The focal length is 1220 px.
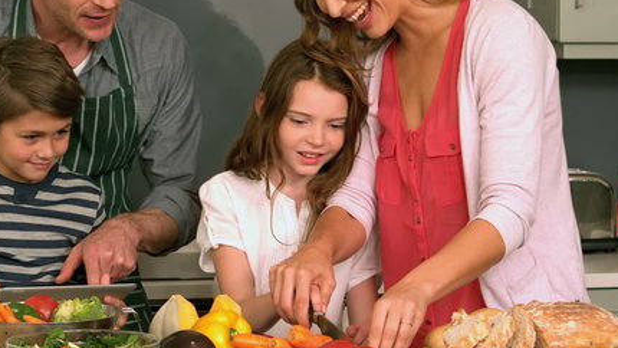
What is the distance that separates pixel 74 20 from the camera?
2459 mm

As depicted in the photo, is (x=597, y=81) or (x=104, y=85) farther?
(x=597, y=81)

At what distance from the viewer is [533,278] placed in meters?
2.05

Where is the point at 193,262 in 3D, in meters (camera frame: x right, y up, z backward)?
(-0.30, -0.23, -3.18)

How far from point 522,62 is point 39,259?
3.47ft

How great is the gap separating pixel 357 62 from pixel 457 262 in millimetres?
612

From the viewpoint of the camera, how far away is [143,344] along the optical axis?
5.42 feet

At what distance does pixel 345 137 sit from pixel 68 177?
2.01 feet

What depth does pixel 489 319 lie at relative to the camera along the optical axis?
67.1 inches

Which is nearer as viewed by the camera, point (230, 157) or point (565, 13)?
point (230, 157)

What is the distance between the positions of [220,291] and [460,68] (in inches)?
27.6

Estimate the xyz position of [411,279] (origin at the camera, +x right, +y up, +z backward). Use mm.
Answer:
(150, -154, -1778)

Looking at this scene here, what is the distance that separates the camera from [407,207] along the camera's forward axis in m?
2.17

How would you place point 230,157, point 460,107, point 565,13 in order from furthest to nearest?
1. point 565,13
2. point 230,157
3. point 460,107

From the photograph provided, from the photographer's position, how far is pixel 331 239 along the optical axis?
2.10 metres

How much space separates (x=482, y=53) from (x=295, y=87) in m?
0.46

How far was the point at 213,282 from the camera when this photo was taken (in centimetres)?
317

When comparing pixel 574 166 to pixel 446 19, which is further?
pixel 574 166

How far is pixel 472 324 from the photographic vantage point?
169 cm

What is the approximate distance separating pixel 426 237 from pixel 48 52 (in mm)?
847

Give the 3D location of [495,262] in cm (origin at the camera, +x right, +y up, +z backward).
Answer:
(28, -13, -186)

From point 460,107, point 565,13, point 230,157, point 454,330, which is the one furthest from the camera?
point 565,13

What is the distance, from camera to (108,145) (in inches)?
104
